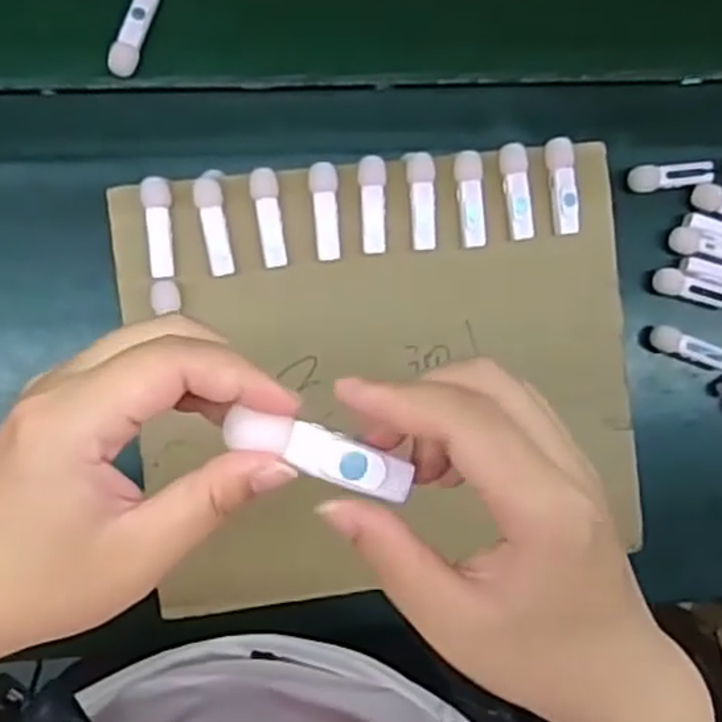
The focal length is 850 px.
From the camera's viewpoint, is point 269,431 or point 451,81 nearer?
point 269,431

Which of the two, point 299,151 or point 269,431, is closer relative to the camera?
point 269,431

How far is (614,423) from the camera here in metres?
0.626

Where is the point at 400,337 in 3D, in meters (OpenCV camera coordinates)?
(0.026, -0.015, 0.607)

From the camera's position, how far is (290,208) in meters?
0.581

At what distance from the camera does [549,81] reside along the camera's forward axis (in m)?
0.681

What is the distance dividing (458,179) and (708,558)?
0.373m

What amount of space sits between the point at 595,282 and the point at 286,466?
0.414m

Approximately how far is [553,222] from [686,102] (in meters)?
0.183

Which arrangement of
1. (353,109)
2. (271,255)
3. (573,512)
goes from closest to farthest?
(573,512) → (271,255) → (353,109)

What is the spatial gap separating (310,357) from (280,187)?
117 millimetres

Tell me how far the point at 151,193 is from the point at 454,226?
20.7cm

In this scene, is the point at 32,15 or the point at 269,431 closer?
the point at 269,431

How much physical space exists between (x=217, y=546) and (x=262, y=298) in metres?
0.173

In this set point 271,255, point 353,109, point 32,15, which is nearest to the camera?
point 271,255

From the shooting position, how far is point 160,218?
56.4cm

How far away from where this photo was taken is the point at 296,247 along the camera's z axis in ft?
1.919

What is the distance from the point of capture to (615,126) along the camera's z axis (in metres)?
0.673

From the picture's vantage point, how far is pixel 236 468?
25.9 cm

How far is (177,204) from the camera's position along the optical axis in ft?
1.871

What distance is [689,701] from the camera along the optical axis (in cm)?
29.3

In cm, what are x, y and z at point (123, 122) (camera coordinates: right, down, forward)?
(-17.6, -17.5, 63.1)

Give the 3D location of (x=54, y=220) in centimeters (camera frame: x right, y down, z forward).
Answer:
(-22.4, -10.2, 61.8)
